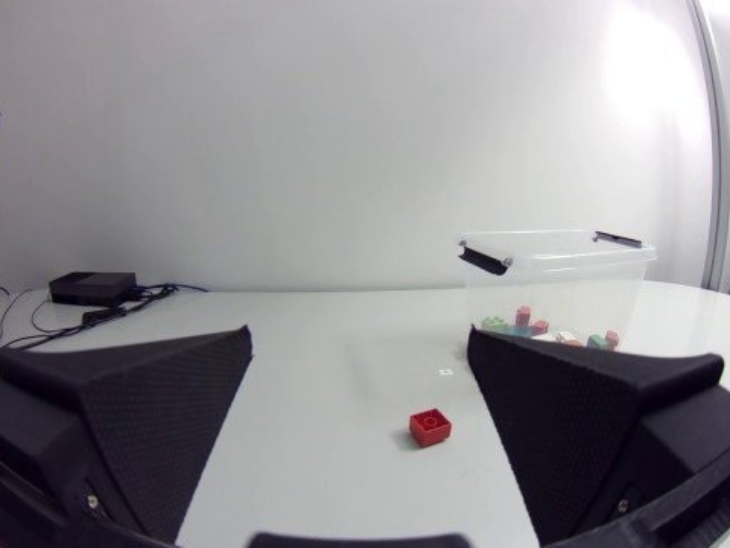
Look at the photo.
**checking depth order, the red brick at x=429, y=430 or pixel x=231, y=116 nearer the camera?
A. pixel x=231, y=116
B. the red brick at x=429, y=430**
B.

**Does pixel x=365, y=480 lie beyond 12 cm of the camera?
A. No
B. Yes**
B.

